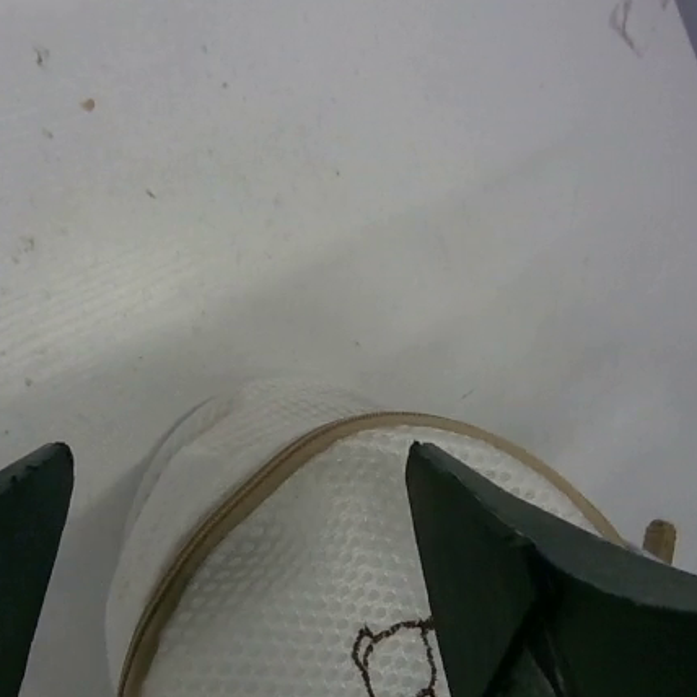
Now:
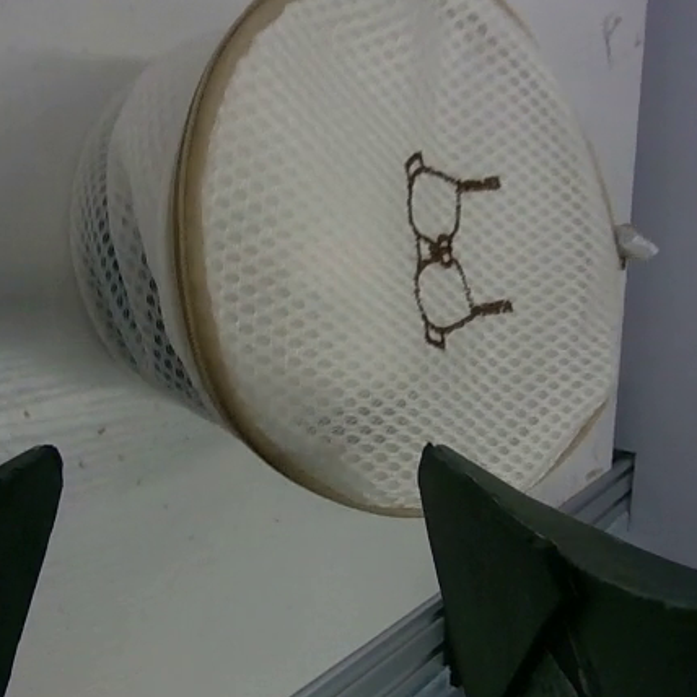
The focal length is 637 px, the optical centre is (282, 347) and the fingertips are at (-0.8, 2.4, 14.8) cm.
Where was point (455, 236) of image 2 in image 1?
[435, 684]
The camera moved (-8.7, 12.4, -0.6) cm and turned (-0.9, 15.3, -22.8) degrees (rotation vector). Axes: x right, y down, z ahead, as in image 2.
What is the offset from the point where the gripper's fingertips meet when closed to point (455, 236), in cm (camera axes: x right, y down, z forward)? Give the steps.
Match in image 1: (435, 684)
Lens distortion: small
With the camera's turn undone = (435, 684) rotated by (0.9, -15.3, 22.8) degrees = (128, 671)
Disparity in y = 671 - 236 = 435 px
Pixels from centre = 671 - 347 = 324 px
Depth = (focal length * move down - pixels from centre * move ahead) / disparity = (637 * 12.4 - 324 * (-0.6)) / 435 = (7898.8 - (-194.4)) / 435 = 8093.2 / 435 = 18.6 cm
Right of the camera = (x - centre x) * depth / focal length = (455 - 282) * 18.6 / 637 = 5.1 cm
Down from the camera = (y - centre y) * depth / focal length = (236 - 347) * 18.6 / 637 = -3.2 cm
From the fingertips = (right, down, depth) - fingertips = (5.1, -3.2, 18.6) - (-0.8, 2.4, 14.8) = (5.9, -5.6, 3.8) cm
If I closed now, would that point be between the fingertips? no
